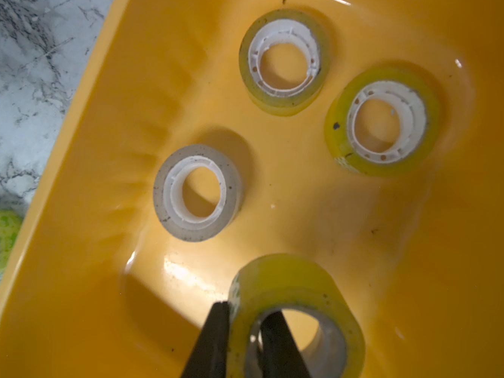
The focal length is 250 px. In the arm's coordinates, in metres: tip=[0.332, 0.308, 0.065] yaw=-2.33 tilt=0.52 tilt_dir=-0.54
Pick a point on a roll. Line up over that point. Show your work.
Roll: at (285, 25)
Spot straight below the gripper: (247, 320)
Offset right in the image: about 0.015 m
Offset up in the image: about 0.121 m
Image right, in the arm's axes = (cos(yaw), sin(yaw)) = (cos(-2.33), sin(-2.33)) = (-0.688, -0.725)
Image up, in the arm's axes = (-sin(yaw), cos(yaw)) = (0.725, -0.688)
Move = offset right * image right + offset up * image up = 0.015 * (-0.688, -0.725) + 0.121 * (0.725, -0.688) = (0.077, -0.094) m
New position = tip + move = (0.332, 0.308) + (0.077, -0.094) = (0.409, 0.214) m
Distance to move = sqrt(0.077^2 + (-0.094)^2) = 0.122 m
Already lined up (within 0.02 m)? 0.122 >= 0.02, so no
